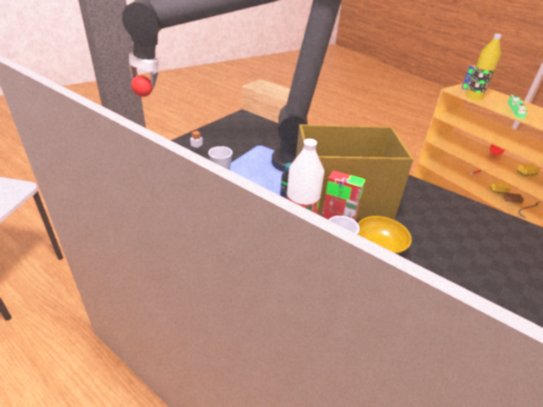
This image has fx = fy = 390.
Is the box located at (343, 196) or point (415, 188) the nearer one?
box located at (343, 196)
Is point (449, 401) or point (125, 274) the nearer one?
point (449, 401)
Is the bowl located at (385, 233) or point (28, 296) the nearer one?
bowl located at (385, 233)
